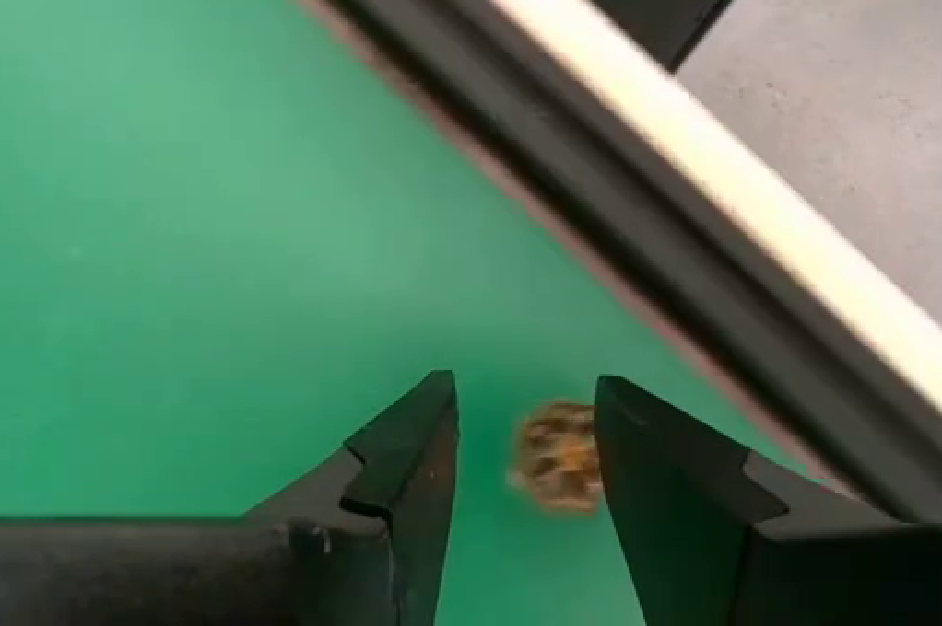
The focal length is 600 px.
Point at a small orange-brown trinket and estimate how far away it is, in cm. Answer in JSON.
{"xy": [557, 459], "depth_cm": 12.1}
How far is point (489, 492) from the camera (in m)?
0.122
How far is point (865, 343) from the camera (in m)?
0.113
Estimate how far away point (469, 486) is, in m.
0.122
